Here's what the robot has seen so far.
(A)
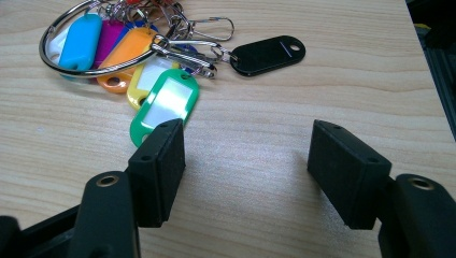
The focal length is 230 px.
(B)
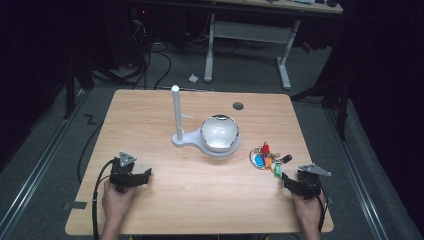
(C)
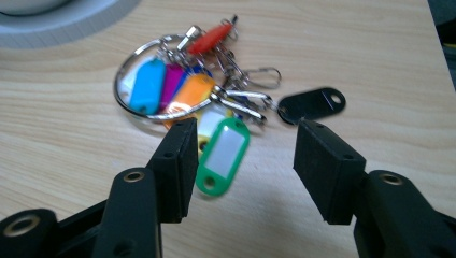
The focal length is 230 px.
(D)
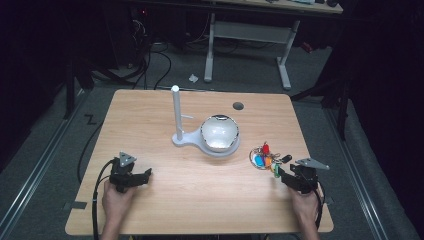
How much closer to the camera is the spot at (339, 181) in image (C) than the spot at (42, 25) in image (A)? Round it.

8 centimeters

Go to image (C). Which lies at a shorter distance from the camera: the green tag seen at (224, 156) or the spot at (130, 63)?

the green tag seen at (224, 156)

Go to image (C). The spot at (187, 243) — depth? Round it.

12 centimeters

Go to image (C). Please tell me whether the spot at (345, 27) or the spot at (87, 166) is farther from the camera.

the spot at (345, 27)

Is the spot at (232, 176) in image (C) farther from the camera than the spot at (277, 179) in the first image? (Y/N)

Y

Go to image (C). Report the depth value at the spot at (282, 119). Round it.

15 centimeters

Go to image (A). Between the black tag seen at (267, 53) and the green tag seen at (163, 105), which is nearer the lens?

the green tag

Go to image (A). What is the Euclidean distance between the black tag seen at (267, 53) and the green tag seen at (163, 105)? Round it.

7 centimeters

